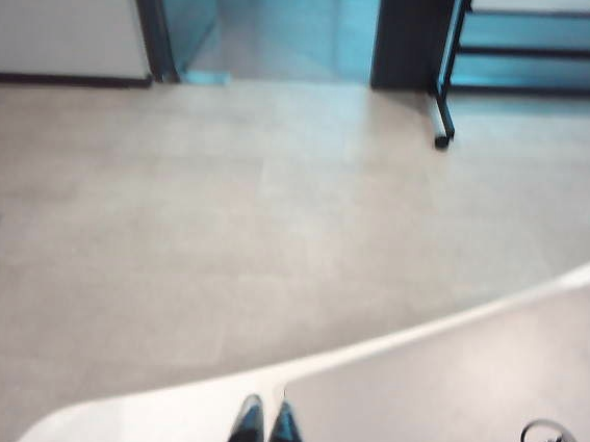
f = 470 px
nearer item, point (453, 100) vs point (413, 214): Point (413, 214)
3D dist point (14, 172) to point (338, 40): 1.86 metres
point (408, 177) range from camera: 1.75 metres
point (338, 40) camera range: 2.81 metres
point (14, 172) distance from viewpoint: 1.80 metres
